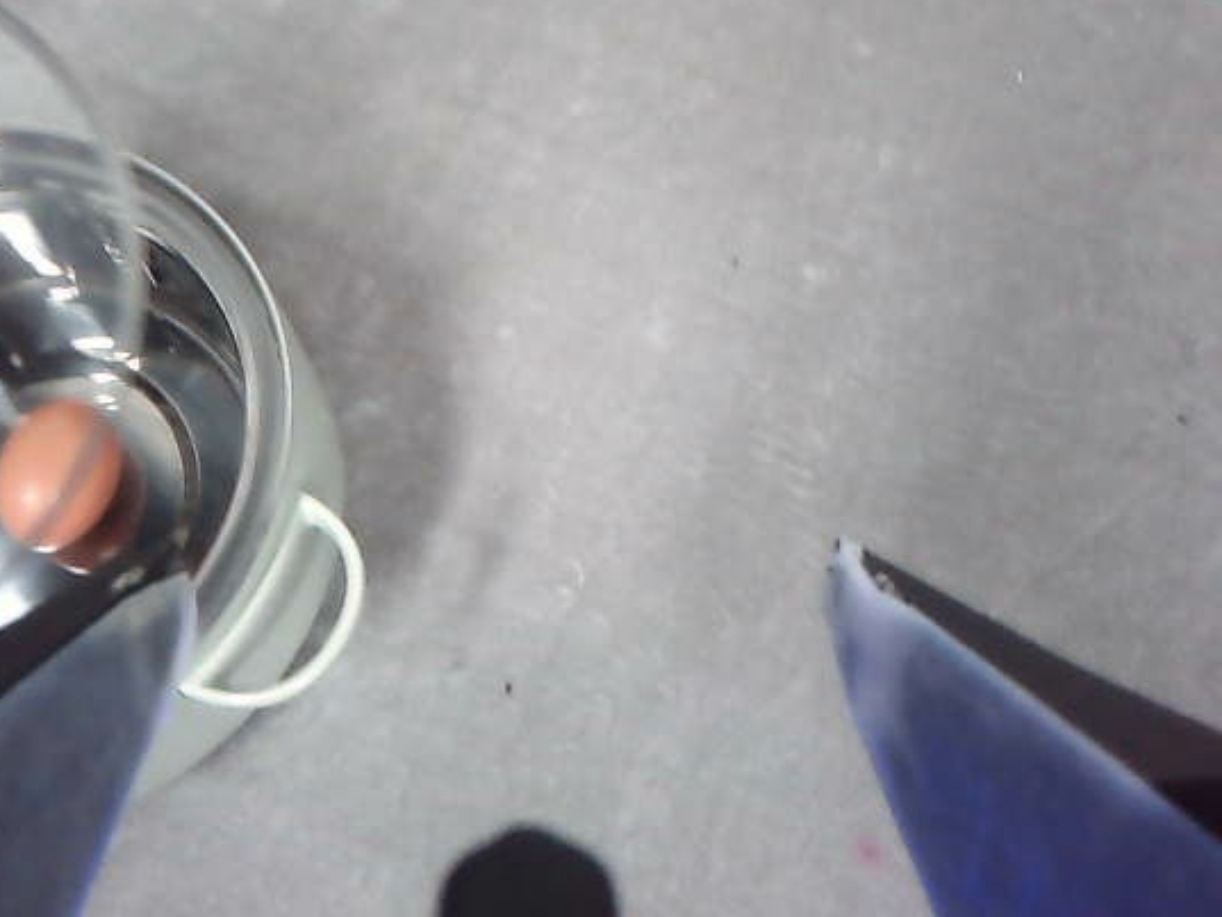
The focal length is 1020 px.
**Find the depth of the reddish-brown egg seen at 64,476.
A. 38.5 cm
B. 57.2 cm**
A.

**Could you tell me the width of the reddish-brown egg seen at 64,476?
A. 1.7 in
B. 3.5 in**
A.

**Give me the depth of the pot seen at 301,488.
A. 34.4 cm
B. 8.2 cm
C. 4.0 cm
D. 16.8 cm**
A.

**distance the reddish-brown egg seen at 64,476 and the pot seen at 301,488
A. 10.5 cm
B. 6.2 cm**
A.

